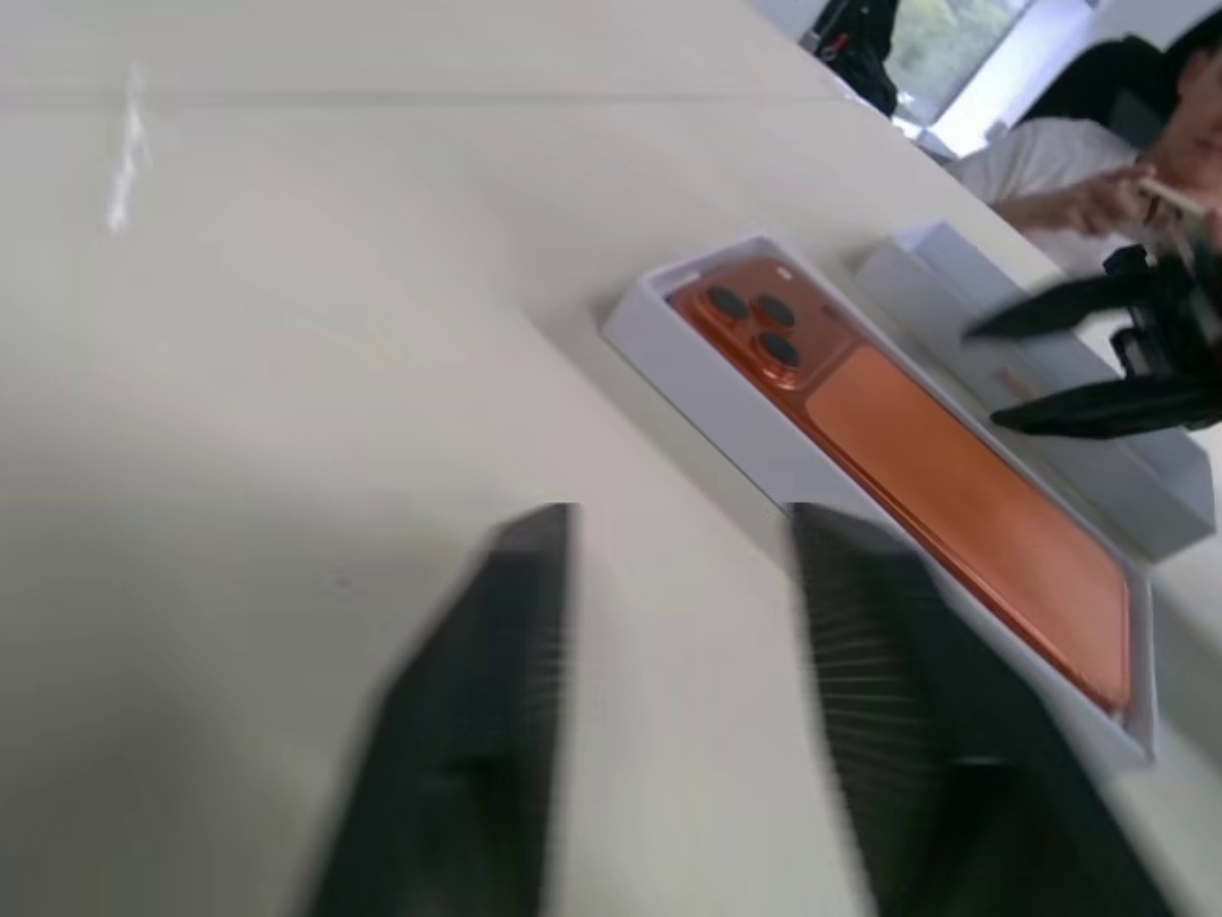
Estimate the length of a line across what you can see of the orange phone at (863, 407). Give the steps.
Actual size ≈ 16.3 cm
Edges: (718, 271), (1130, 656)
Size in the image = √((1130 - 718)² + (656 - 271)²) = 564 px
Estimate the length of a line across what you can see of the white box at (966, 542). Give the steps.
Actual size ≈ 17.9 cm
Edges: (666, 268), (1156, 715)
Size in the image = √((1156 - 666)² + (715 - 268)²) = 663 px
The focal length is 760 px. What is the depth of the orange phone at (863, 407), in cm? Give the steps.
Distance = focal length · actual size / size in the image = 760 · 16.3 / 564 = 22.0 cm
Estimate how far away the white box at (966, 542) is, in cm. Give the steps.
Distance = focal length · actual size / size in the image = 760 · 17.9 / 663 = 20.5 cm
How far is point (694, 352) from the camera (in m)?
0.205
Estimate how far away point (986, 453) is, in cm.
25.2
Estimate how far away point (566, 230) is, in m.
0.248
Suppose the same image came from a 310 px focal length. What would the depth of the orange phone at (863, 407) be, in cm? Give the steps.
Distance = focal length · actual size / size in the image = 310 · 16.3 / 564 = 9.0 cm
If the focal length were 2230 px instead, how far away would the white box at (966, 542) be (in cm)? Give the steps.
Distance = focal length · actual size / size in the image = 2230 · 17.9 / 663 = 60.2 cm
